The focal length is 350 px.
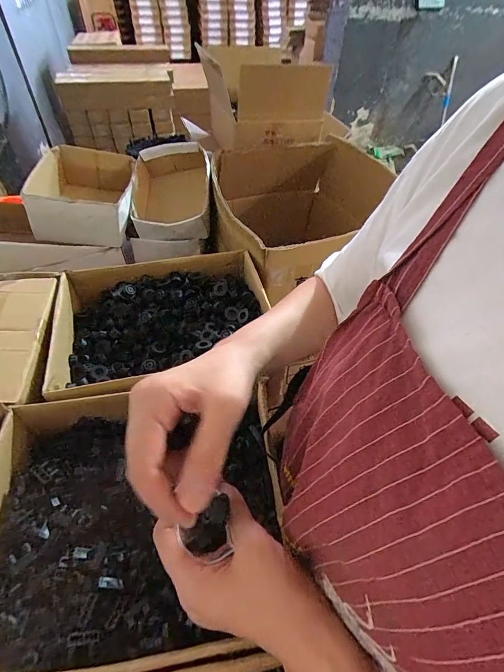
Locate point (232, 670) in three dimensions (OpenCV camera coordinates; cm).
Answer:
(-1.5, 25.2, 26.1)

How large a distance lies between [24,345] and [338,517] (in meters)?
0.45

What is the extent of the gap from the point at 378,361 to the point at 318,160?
0.88 m

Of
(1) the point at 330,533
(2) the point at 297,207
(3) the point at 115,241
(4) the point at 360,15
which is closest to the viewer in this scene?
(1) the point at 330,533

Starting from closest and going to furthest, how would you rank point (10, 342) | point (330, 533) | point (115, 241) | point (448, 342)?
point (448, 342), point (330, 533), point (10, 342), point (115, 241)

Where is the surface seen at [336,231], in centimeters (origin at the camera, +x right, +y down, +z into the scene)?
(27.7, -34.1, 113.5)

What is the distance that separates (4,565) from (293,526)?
12.12 inches

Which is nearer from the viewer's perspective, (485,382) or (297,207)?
(485,382)

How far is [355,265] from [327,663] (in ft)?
0.97

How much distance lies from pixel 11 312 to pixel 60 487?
0.857 feet

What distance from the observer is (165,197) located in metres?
0.86

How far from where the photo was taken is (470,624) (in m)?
0.14

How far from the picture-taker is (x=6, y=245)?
62.2cm

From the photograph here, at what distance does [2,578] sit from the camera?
33.4 cm

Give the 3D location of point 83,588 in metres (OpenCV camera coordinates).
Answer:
(-0.168, 0.251, 0.345)

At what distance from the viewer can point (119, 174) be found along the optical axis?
830mm

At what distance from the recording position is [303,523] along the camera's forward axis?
21.8 centimetres

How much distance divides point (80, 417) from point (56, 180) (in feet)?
2.13

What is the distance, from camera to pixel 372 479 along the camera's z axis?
182 mm

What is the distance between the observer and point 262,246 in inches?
22.55

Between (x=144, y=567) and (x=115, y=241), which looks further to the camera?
(x=115, y=241)

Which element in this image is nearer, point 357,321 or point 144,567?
point 357,321

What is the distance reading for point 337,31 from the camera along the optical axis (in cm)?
205.5
